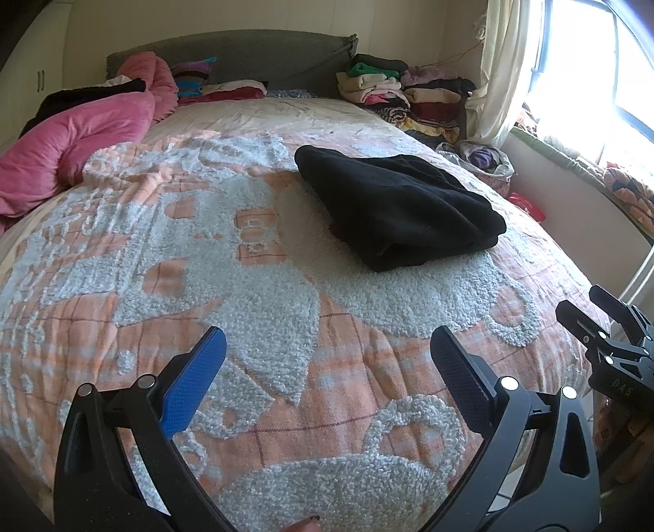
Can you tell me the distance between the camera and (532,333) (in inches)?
7.36

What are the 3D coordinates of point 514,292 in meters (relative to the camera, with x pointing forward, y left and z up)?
(0.229, -0.215, -0.036)

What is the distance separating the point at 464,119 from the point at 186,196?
197.8cm

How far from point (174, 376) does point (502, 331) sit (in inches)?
9.99

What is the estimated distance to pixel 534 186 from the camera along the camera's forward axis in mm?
1206

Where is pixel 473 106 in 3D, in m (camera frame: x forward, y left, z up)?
(1.375, -1.093, 1.143)

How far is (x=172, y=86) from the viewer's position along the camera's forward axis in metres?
1.099

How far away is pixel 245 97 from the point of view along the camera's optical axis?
1.334 metres

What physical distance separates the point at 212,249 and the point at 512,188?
1.842 meters

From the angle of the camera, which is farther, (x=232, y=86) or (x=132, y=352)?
(x=232, y=86)

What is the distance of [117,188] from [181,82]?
1553 millimetres

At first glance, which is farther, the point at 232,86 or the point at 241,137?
the point at 232,86

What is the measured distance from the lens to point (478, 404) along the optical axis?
0.200 feet

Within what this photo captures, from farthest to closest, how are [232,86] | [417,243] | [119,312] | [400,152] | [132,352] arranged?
1. [232,86]
2. [400,152]
3. [417,243]
4. [119,312]
5. [132,352]

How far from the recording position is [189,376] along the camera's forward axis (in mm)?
72

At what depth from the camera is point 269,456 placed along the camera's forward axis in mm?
108

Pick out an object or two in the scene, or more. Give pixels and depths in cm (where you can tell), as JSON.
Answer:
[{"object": "folded black garment", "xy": [399, 211], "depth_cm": 21.9}, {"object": "orange checked blanket", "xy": [204, 262], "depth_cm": 20.9}, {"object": "pink duvet", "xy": [78, 139]}]

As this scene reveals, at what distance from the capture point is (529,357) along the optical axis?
171 millimetres
